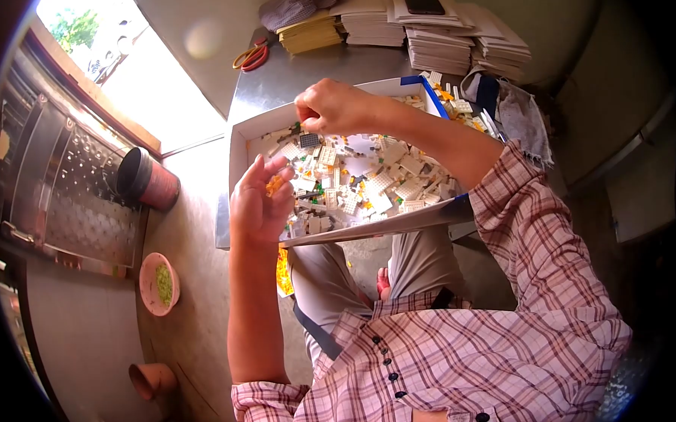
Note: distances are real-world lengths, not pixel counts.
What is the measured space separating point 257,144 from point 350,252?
71.3 centimetres

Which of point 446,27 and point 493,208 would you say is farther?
point 446,27

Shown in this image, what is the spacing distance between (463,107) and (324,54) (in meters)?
0.360

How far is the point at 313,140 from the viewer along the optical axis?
378mm

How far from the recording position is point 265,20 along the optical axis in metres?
0.450

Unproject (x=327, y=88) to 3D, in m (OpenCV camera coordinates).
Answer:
(-0.013, -0.148, 0.255)

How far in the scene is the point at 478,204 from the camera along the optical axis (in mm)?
257

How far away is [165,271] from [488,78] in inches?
65.64

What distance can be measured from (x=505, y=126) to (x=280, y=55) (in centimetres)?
58.2

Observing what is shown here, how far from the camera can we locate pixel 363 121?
25.3 centimetres

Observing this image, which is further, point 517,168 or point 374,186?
point 374,186

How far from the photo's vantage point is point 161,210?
4.067 ft

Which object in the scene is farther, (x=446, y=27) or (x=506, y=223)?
(x=446, y=27)

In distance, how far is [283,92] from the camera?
449 millimetres

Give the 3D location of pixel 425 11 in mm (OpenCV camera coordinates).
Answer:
(178, -398, 312)

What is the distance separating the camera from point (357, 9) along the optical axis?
0.389 meters

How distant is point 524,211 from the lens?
8.39 inches

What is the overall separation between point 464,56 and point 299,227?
0.483m

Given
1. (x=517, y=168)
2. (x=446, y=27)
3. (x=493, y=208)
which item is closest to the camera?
(x=517, y=168)

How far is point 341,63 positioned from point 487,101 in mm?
343

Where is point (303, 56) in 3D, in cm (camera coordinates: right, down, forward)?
(-9.0, -39.2, 49.5)

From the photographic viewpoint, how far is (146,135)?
54.90 inches

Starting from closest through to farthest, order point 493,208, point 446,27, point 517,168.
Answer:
point 517,168, point 493,208, point 446,27
